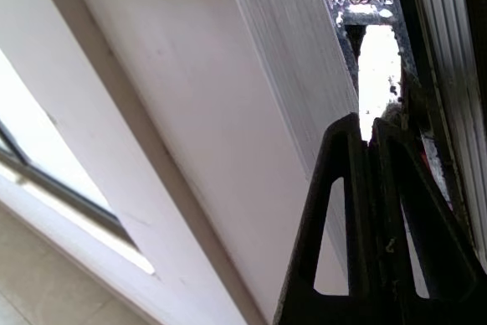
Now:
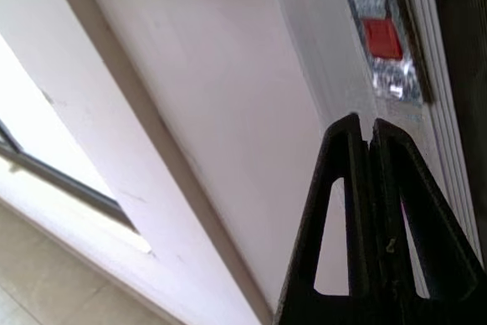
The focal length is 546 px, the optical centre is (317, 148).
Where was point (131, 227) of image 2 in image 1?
[135, 248]
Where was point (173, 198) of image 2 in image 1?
[176, 225]
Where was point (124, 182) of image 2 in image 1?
[126, 204]
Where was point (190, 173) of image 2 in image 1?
[193, 201]
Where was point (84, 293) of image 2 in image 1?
[89, 308]
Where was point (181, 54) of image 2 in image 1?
[183, 83]
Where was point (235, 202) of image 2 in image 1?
[239, 233]
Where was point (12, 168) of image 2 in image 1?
[20, 180]
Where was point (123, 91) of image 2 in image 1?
[124, 117]
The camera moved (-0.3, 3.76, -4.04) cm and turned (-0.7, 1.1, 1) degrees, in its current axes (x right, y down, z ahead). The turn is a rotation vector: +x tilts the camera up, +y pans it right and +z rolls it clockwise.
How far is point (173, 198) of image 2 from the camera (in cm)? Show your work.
In image 1: (176, 225)
Lens distortion: small
Corrected for the turn = (176, 225) rotated by (0.7, -1.1, -1) degrees = (166, 221)
Parallax in y = 221 - 198 = 23 px
Pixels from centre = 221 - 148 = 73 px
Depth = (focal length × move down - pixels from centre × move ahead) / parallax = (546 × 3.76 - 73 × (-4.04)) / 23 = (2052.96 - (-294.92)) / 23 = 2347.88 / 23 = 102.1 cm
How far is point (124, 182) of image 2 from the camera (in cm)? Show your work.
In image 1: (126, 204)
Lens distortion: small
Corrected for the turn = (126, 204) rotated by (0.7, -1.1, -1) degrees = (115, 201)
Parallax in y = 201 - 182 = 19 px
Pixels from centre = 201 - 148 = 53 px
Depth = (focal length × move down - pixels from centre × move ahead) / parallax = (546 × 3.76 - 53 × (-4.04)) / 19 = (2052.96 - (-214.12)) / 19 = 2267.08 / 19 = 119.3 cm
